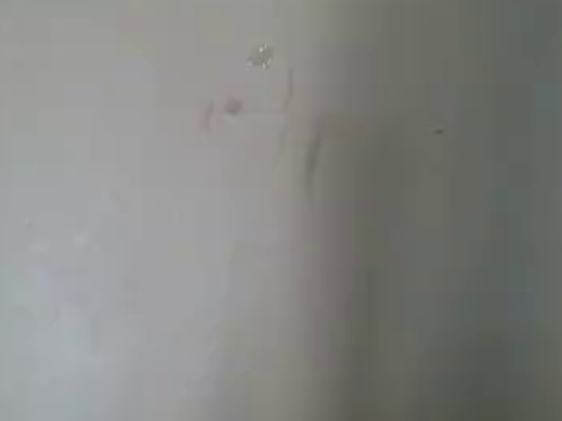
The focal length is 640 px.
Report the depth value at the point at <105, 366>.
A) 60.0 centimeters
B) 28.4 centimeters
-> A
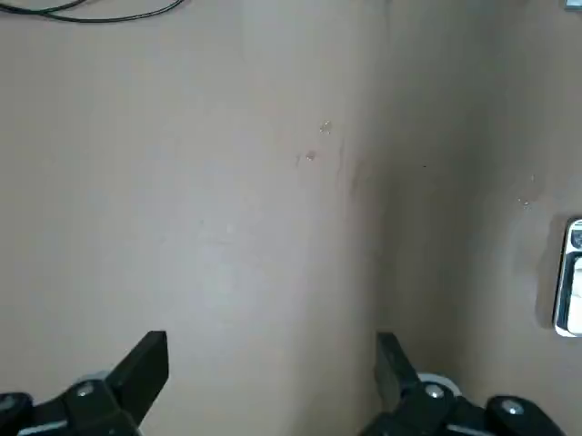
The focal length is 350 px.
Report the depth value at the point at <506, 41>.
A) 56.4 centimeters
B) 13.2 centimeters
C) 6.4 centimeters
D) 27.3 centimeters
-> A
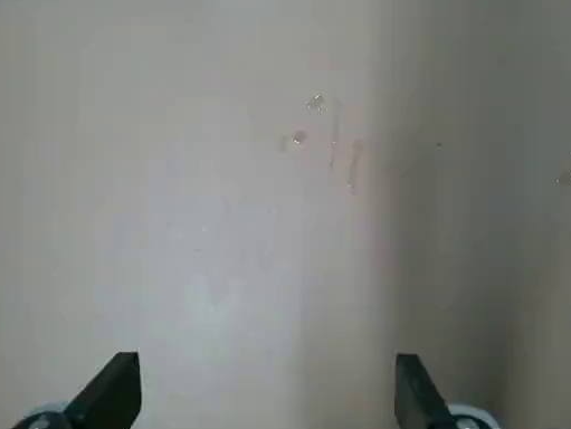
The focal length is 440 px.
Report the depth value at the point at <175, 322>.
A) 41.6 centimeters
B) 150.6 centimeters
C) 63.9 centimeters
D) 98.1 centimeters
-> C
